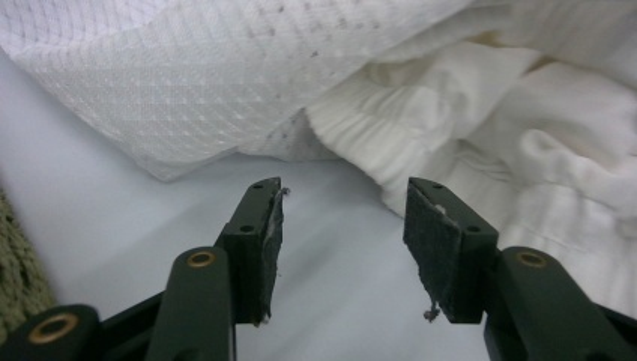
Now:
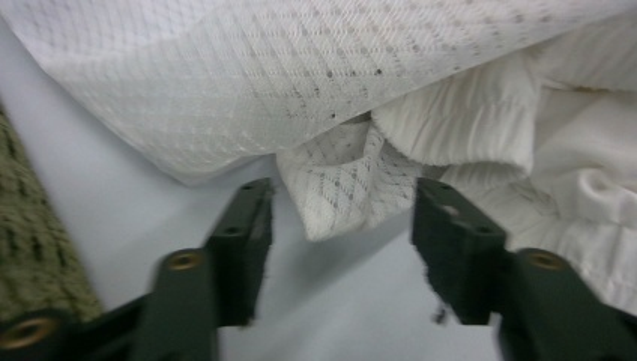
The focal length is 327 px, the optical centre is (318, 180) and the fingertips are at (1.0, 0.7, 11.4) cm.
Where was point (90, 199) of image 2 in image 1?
[61, 208]
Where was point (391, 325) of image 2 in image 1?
[383, 323]
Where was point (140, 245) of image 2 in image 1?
[114, 255]
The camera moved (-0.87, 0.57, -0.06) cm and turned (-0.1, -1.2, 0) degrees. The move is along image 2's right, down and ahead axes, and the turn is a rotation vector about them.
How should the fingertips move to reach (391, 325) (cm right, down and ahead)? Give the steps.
Same point in image 1: (383, 323)
Lens distortion: small
With the camera's turn undone = (383, 323) rotated by (0.1, 1.2, 0) degrees = (390, 323)
Disparity in y = 323 - 325 = -2 px, too small to triangulate
Depth ≈ 12.9 cm
Right of the camera = (x - centre x) × depth / focal length = (391 - 318) × 12.9 / 327 = 2.9 cm
Down from the camera = (y - centre y) × depth / focal length = (325 - 180) × 12.9 / 327 = 5.7 cm
Offset = (right, down, depth) - fingertips = (2.9, 5.7, 12.9) - (1.0, 0.7, 11.4) = (1.9, 5.0, 1.5) cm
Between the fingers? no
